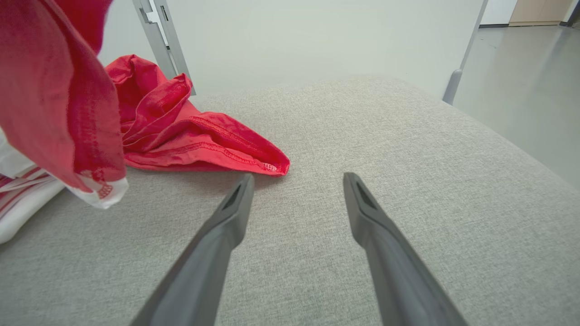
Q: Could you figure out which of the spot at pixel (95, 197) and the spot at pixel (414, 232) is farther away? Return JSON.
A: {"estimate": "spot at pixel (414, 232)"}
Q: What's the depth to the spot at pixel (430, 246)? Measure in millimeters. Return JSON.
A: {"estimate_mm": 175}
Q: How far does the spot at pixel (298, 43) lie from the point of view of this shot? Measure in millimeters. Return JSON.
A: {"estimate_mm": 681}
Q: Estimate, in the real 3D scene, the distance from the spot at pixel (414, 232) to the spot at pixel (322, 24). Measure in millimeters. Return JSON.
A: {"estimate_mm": 672}
